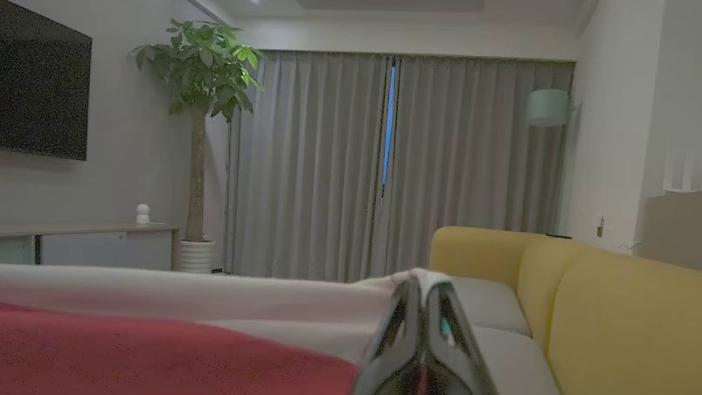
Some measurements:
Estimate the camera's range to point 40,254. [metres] About 2.2 meters
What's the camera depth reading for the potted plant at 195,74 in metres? About 3.3 meters
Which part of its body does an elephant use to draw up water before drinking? An elephant uses its trunk to draw up water.
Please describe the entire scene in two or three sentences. A dark gripper in the foreground holds white and red fabric in a living room. On the right stands a yellow sofa with grey seats beneath a pale green lamp, while on the left there are a wall-mounted screen, a low cabinet and a tall potted plant. Grey curtains, parted by a narrow gap, cover the far side of the room.
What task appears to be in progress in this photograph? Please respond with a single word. Folding
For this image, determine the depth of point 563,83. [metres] About 3.4 meters
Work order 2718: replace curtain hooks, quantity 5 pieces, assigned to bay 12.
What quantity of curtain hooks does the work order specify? 5 pieces
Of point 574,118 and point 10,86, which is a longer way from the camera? Point 574,118
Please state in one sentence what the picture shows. The picture shows a gripper holding a piece of white and red fabric in a living room with a yellow sofa, a potted plant and closed curtains.
